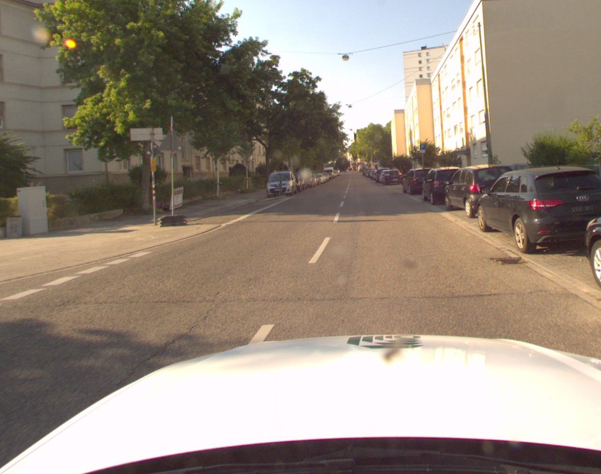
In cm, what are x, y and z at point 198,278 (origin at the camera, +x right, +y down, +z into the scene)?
(-145, 58, 730)

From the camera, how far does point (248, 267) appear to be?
25.5 ft

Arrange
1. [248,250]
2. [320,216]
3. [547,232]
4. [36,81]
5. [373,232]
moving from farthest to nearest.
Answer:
[36,81]
[320,216]
[373,232]
[248,250]
[547,232]

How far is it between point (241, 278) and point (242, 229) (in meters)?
6.71

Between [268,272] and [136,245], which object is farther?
[136,245]

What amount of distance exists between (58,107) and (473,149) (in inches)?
1366

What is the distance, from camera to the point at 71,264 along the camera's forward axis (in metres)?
9.54

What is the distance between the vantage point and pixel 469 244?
8807 millimetres

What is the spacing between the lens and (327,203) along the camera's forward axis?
22950mm

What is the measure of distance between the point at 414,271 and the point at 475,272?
0.94 meters

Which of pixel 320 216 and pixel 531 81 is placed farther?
pixel 531 81

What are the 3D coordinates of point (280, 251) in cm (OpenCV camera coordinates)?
(-32, 25, 938)

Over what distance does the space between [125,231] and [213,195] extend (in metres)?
17.5

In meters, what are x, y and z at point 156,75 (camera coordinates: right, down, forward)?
(-5.77, -6.57, 18.82)

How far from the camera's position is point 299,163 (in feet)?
241

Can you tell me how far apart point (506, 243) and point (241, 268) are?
5164mm

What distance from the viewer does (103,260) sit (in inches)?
382

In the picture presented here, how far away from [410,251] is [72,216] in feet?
46.4

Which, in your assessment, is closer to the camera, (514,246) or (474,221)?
(514,246)

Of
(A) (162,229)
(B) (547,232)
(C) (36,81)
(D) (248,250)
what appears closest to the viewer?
(B) (547,232)

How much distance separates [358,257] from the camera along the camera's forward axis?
8134mm

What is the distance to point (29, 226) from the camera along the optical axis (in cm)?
1510

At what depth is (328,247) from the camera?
9600mm
